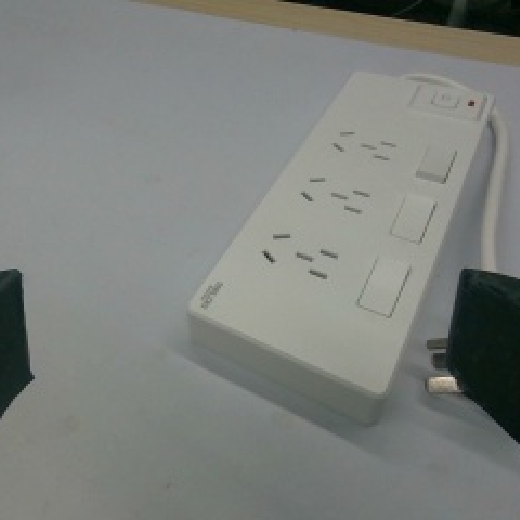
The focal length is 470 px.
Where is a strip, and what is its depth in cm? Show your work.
Pixel: (341, 237)
Endpoints: (264, 197), (434, 262)
Size in pixels = sqrt((434 - 264)**2 + (262 - 197)**2) = 182 px
Actual size ~ 8.3 cm
Depth = focal length * actual size / size in pixels = 470 * 8.3 / 182 = 21.4 cm
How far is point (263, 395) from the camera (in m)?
0.197
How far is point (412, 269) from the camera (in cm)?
20.0
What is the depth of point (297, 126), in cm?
31.6
